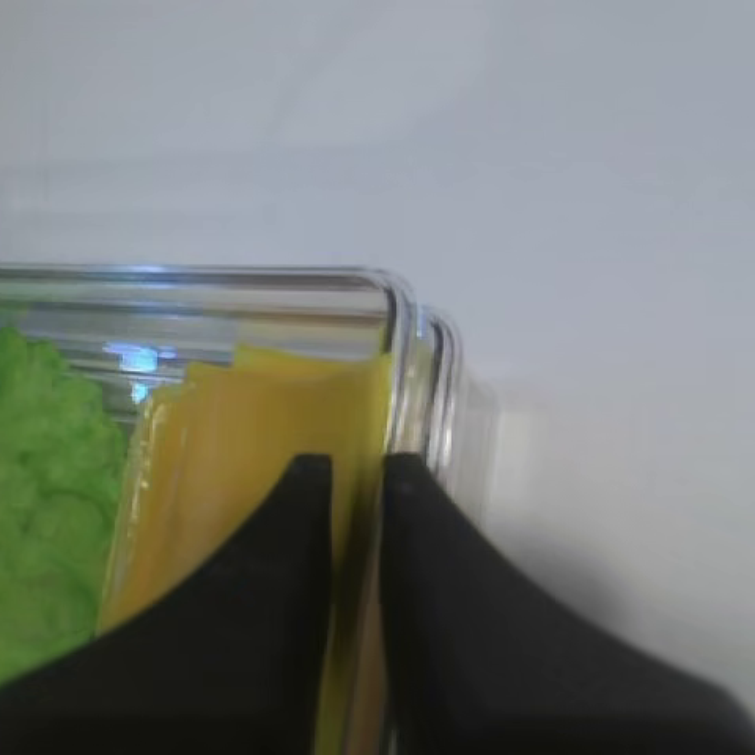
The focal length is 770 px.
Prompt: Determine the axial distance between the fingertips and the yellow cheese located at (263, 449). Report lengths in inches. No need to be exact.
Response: 2 in

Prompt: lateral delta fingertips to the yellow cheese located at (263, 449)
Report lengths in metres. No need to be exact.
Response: left by 0.02 m

